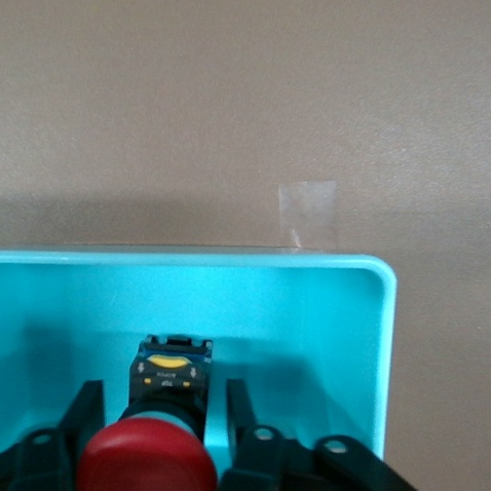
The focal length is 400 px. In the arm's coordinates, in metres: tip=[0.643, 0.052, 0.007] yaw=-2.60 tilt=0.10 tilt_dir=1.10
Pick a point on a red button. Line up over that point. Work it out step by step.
Red button: pixel (138, 454)
Going straight down, the gripper lands at: (171, 379)
Offset right in the picture: about 0.002 m
Offset up in the picture: about 0.019 m, after correcting for the viewing angle (in raw pixels, the point is below the landing spot)
Picture right, in the arm's axes = (cos(yaw), sin(yaw)) = (cos(-2.60), sin(-2.60)) = (-0.857, -0.516)
Picture up, in the arm's axes = (-sin(yaw), cos(yaw)) = (0.516, -0.857)
Move = offset right * picture right + offset up * picture up = 0.002 * (-0.857, -0.516) + 0.019 * (0.516, -0.857) = (0.008, -0.017) m
Target = tip + move = (0.643, 0.052) + (0.008, -0.017) = (0.651, 0.035) m
Distance to move = sqrt(0.008^2 + (-0.017)^2) = 0.019 m
Lined up before the move (within 0.02 m)? 0.019 < 0.02, so yes
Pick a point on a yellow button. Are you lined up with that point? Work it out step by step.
Yellow button: pixel (164, 362)
Going straight down, the gripper lands at: (171, 379)
Offset right in the picture: about 0.003 m
Offset up in the picture: about 0.026 m
Picture right, in the arm's axes = (cos(yaw), sin(yaw)) = (cos(-2.60), sin(-2.60)) = (-0.857, -0.516)
Picture up, in the arm's axes = (-sin(yaw), cos(yaw)) = (0.516, -0.857)
Move = offset right * picture right + offset up * picture up = 0.003 * (-0.857, -0.516) + 0.026 * (0.516, -0.857) = (0.011, -0.024) m
Target = tip + move = (0.643, 0.052) + (0.011, -0.024) = (0.654, 0.028) m
Distance to move = sqrt(0.011^2 + (-0.024)^2) = 0.026 m
Lined up (within 0.02 m)? 0.026 >= 0.02, so no
